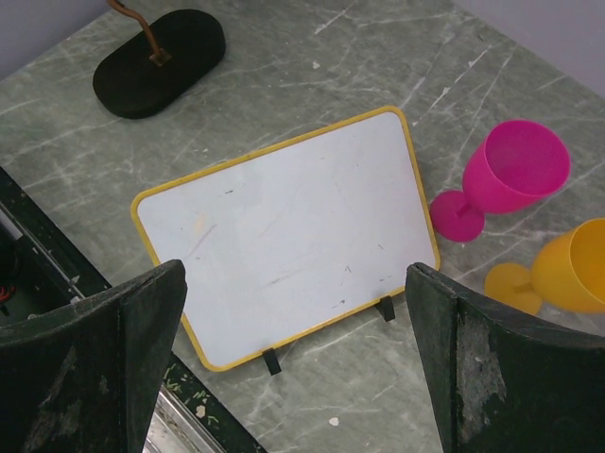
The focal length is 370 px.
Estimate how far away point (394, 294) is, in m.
0.443
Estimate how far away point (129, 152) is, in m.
0.522
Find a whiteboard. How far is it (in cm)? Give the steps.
Pixel: (293, 235)
Edges: (262, 150), (325, 325)
Apparent size = sqrt((325 - 262)^2 + (325 - 150)^2) = 186 px
Real size ≈ 20.8 cm
Distance = focal length * real size / apparent size = 370 * 20.8 / 186 = 41.4 cm
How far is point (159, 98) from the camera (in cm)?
53.0
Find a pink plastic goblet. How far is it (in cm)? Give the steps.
Pixel: (520, 165)
Edges: (477, 148), (513, 210)
Apparent size = sqrt((513 - 477)^2 + (210 - 148)^2) = 72 px
Real size ≈ 7.4 cm
Distance = focal length * real size / apparent size = 370 * 7.4 / 72 = 38.0 cm
